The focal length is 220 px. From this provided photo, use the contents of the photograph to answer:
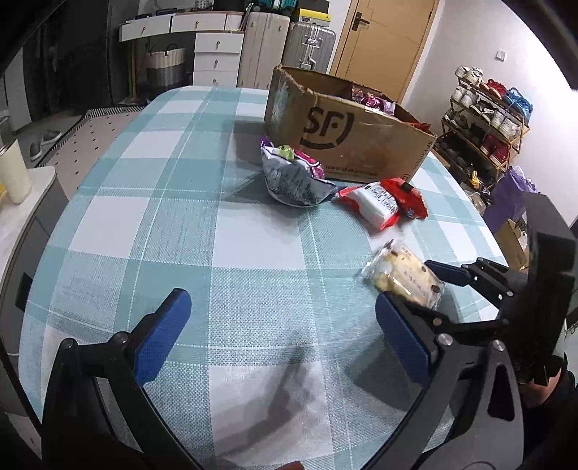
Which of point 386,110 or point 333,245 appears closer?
point 333,245

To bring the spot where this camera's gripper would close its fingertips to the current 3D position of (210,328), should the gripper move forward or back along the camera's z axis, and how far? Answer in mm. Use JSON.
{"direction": "forward", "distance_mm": 26}

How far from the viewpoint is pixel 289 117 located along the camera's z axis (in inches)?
10.41

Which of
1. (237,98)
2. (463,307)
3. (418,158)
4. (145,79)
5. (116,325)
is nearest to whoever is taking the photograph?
(116,325)

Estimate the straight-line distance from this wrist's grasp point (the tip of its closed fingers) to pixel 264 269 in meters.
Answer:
0.075

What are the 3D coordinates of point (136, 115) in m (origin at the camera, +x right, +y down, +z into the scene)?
(-1.199, -0.915, 1.360)

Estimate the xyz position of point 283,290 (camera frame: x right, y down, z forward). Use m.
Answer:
(0.000, 0.056, 0.192)

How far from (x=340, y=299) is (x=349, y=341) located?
4.2cm

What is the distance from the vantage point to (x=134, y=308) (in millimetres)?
148

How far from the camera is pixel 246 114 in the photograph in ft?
1.423

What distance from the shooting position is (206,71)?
1452mm

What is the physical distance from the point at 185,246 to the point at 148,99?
7.001 ft

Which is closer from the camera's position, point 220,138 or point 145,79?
point 220,138

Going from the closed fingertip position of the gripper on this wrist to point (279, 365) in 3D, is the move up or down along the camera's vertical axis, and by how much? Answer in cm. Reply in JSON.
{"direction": "down", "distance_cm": 7.1}

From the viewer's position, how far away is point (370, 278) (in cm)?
21.9

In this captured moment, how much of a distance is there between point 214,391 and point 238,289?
90mm

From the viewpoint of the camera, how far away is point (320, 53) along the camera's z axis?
146.8 centimetres

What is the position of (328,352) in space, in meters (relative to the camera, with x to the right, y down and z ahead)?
(0.037, 0.104, 0.161)

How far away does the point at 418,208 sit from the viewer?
27.1 cm

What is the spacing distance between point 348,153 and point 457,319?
0.890ft

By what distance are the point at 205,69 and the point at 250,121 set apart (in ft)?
5.305

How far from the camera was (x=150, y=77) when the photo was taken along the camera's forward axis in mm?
1381

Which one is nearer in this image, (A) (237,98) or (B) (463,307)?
(B) (463,307)

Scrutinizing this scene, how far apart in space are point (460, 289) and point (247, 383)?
11.59 inches

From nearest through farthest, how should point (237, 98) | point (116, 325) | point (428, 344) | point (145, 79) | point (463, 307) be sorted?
point (428, 344) < point (116, 325) < point (463, 307) < point (237, 98) < point (145, 79)

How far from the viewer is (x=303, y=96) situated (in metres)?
0.224

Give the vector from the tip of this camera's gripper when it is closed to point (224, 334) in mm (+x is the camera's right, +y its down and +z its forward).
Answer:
(-46, 49, 25)
